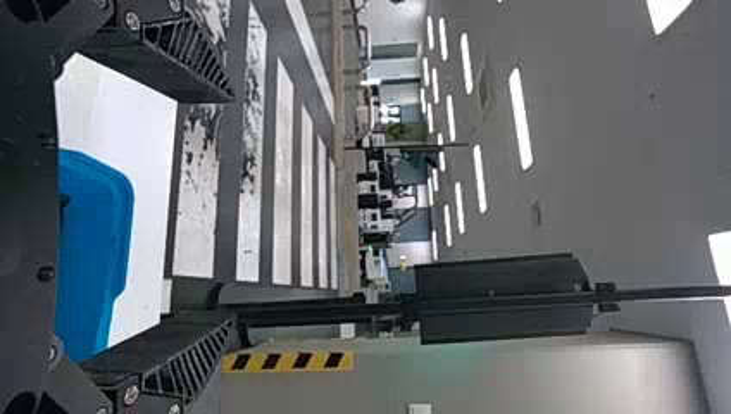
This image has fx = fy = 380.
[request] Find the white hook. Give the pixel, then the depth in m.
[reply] I can't see the white hook here.
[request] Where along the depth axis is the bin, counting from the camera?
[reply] Estimated at 0.4 meters.
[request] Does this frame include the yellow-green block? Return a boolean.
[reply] false
